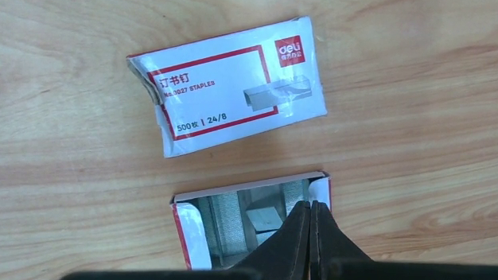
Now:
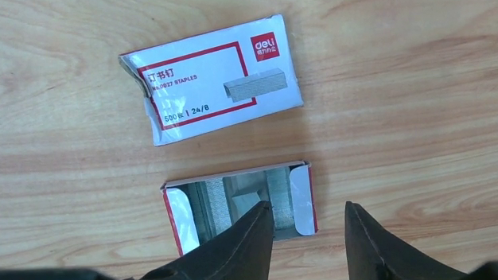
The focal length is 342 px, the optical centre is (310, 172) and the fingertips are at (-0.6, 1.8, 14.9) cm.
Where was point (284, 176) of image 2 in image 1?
[302, 188]
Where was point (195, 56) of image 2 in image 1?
[213, 60]
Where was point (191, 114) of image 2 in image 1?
[206, 123]
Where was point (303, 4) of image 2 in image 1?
[329, 5]
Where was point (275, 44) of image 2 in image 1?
[301, 49]
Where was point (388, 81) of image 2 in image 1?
[412, 89]
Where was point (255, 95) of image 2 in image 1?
[277, 103]
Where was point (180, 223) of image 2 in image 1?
[189, 237]
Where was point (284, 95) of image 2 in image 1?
[307, 104]
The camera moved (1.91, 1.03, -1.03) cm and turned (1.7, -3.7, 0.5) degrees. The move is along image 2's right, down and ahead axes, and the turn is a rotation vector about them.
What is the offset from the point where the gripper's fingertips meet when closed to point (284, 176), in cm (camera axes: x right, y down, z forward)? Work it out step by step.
In image 1: (302, 188)
Lens distortion: small
Without the rotation = (302, 188) rotated by (-1.7, 3.7, -0.5) degrees = (324, 198)
Disparity in x = 324 - 284 = 40 px
Pixels from centre = 324 - 310 = 14 px
Depth = (focal length * move right - pixels from centre * move ahead) / disparity = (342 * 1.91 - 14 * (-1.03)) / 40 = (653.22 - (-14.42)) / 40 = 667.64 / 40 = 16.7 cm
Right of the camera = (x - centre x) * depth / focal length = (284 - 310) * 16.7 / 342 = -1.3 cm
Down from the camera = (y - centre y) * depth / focal length = (176 - 172) * 16.7 / 342 = 0.2 cm
From the fingertips = (right, down, depth) - fingertips = (-1.3, 0.2, 16.7) - (-0.6, 1.8, 14.9) = (-0.7, -1.6, 1.8) cm
If I closed now, would that point be between the fingertips? no
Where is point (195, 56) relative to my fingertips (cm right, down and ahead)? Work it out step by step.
In image 1: (213, 60)
Lens distortion: small
Without the rotation = (213, 60) rotated by (-1.7, 3.7, -0.5) degrees = (236, 74)
Disparity in x = 236 - 195 = 41 px
Pixels from centre = 236 - 310 = -74 px
Depth = (focal length * move right - pixels from centre * move ahead) / disparity = (342 * 1.91 - (-74) * (-1.03)) / 41 = (653.22 - 76.22) / 41 = 577 / 41 = 14.1 cm
Right of the camera = (x - centre x) * depth / focal length = (195 - 310) * 14.1 / 342 = -4.7 cm
Down from the camera = (y - centre y) * depth / focal length = (56 - 172) * 14.1 / 342 = -4.8 cm
From the fingertips = (right, down, depth) - fingertips = (-4.7, -4.8, 14.1) - (-0.6, 1.8, 14.9) = (-4.1, -6.6, -0.8) cm
If I closed now, would that point be between the fingertips? no
